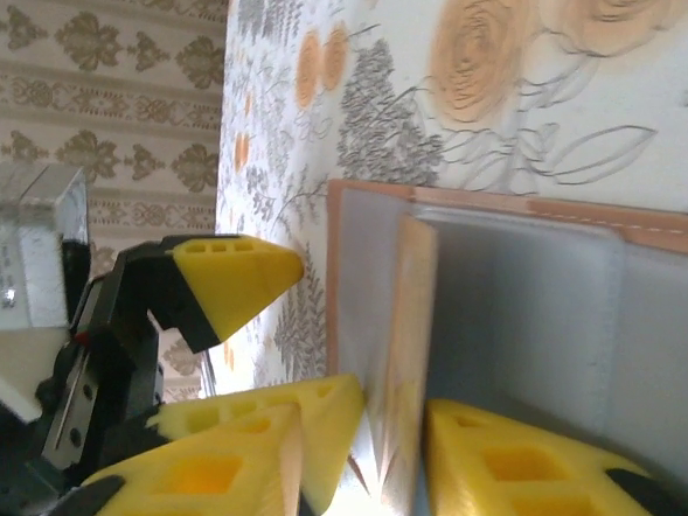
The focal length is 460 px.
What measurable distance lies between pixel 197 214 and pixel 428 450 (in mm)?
620

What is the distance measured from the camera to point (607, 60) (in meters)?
0.08

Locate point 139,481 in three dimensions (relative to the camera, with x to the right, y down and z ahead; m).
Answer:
(-0.028, 0.031, 0.063)

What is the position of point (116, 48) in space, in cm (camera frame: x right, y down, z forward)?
(-28.7, -26.4, 57.4)

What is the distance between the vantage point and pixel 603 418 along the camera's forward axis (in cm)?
7.6

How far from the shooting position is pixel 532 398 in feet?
0.29

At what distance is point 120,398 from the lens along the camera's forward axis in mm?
176

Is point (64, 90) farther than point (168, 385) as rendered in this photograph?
No

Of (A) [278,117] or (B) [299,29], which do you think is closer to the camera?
(B) [299,29]

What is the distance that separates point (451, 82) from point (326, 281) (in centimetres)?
10.9

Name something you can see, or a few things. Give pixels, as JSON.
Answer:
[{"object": "held card", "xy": [404, 343]}]

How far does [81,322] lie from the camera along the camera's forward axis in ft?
0.59

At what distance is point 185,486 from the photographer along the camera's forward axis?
0.231 feet

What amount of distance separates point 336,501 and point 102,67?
0.59 m

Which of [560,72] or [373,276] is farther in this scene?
[373,276]

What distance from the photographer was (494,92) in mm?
105

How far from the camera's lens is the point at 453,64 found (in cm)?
12.0

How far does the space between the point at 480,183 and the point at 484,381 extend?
1.82 inches
